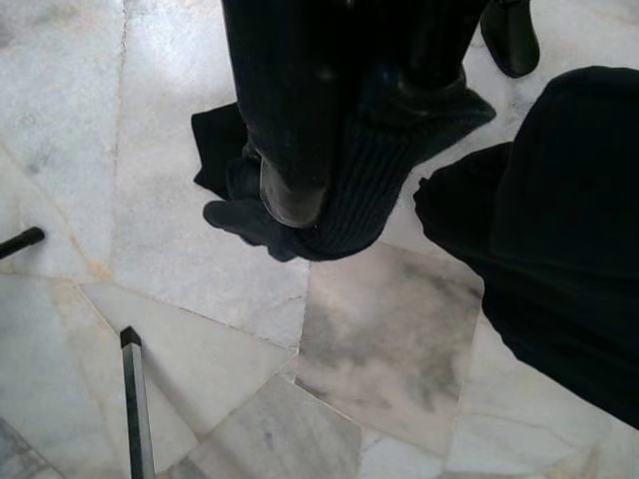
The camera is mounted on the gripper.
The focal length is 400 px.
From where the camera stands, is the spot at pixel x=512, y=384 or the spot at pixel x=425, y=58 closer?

The spot at pixel x=425, y=58.

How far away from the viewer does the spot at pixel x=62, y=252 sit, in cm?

62.9 cm.

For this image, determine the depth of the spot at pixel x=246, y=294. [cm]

65.7 cm.

